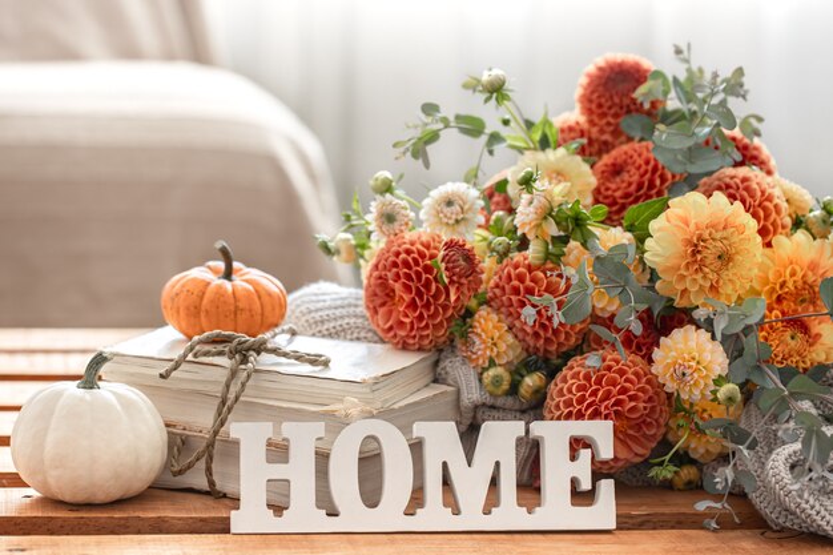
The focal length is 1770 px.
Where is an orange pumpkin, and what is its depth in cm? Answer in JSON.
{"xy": [224, 298], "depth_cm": 134.1}
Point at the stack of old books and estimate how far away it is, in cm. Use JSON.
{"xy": [286, 402], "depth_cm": 123.7}
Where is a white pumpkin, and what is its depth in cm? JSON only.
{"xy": [89, 439], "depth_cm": 118.7}
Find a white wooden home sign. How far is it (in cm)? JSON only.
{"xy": [431, 481], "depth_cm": 119.5}
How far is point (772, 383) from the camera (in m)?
1.219
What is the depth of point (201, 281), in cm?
135.5
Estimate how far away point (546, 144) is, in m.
1.444
